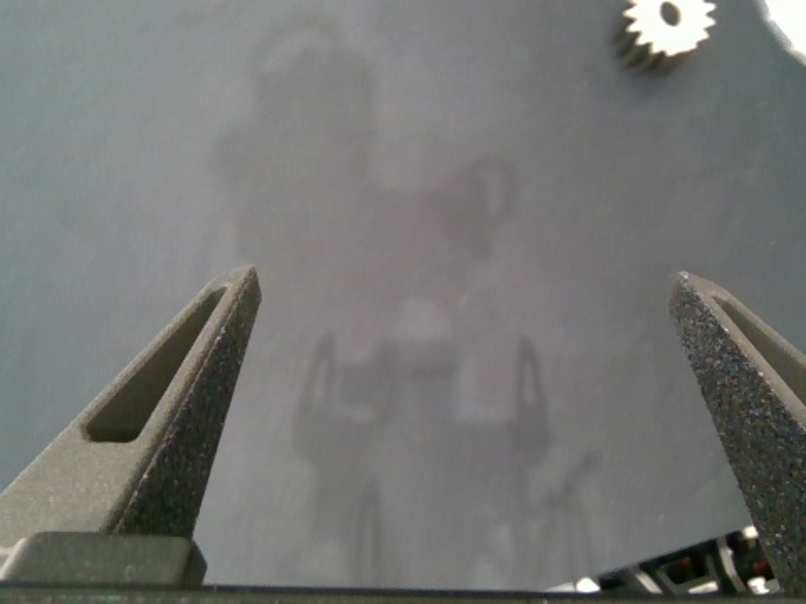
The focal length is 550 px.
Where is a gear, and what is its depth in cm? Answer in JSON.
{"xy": [667, 26], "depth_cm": 27.6}
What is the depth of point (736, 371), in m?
0.098
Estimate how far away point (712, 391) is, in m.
0.107
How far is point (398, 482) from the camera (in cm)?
28.1
